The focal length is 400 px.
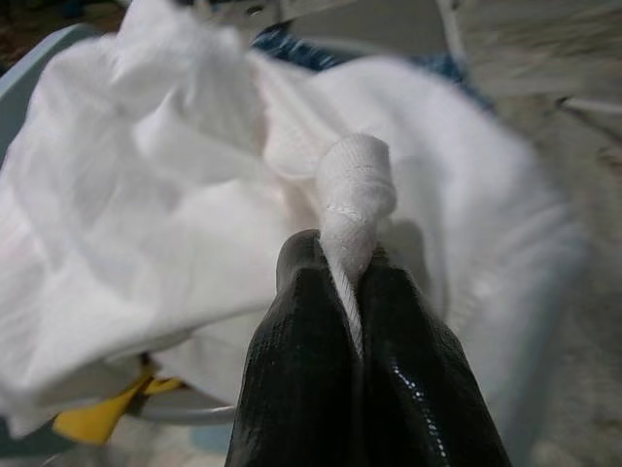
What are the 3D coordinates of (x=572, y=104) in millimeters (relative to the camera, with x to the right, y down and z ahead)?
(709, -339, 1023)

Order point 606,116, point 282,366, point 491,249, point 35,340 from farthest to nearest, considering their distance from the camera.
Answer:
point 606,116 > point 35,340 > point 491,249 > point 282,366

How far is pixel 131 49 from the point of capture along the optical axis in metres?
0.18

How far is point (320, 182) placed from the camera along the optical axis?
0.08 m

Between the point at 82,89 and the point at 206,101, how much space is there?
6.4 centimetres

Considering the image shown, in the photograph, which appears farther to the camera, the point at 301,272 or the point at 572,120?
the point at 572,120

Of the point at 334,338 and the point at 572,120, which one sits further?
the point at 572,120

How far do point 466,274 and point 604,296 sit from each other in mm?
929

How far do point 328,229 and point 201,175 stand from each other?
0.281 feet

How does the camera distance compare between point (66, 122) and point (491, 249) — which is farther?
point (66, 122)

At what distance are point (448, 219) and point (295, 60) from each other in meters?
0.27

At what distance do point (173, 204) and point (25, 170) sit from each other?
0.269 feet

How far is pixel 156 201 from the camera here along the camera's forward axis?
14.3 cm

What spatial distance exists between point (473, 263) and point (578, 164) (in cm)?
102.6

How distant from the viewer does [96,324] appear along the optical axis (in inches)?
5.49

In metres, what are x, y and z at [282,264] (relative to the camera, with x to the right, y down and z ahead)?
(-0.005, 0.006, 0.075)

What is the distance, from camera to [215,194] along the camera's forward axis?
0.14 m

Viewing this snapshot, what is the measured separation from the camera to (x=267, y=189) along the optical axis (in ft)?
0.43

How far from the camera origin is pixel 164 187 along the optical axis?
14.5cm

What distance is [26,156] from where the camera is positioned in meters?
0.17

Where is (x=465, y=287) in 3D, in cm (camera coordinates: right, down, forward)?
(4.4, 1.6, 10.9)

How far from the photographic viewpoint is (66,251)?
0.501 ft

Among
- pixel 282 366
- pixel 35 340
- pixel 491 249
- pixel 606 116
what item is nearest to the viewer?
pixel 282 366
